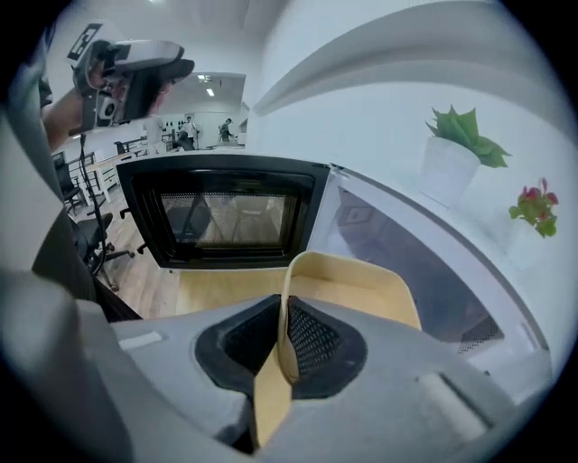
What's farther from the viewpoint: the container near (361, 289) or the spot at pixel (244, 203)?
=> spot at pixel (244, 203)
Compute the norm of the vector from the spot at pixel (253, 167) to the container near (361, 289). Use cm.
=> 22.1
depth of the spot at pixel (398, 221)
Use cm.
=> 13.2
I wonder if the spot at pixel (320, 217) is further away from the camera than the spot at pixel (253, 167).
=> yep
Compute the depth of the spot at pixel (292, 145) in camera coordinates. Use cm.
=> 102.9
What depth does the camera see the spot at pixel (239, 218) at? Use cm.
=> 24.8
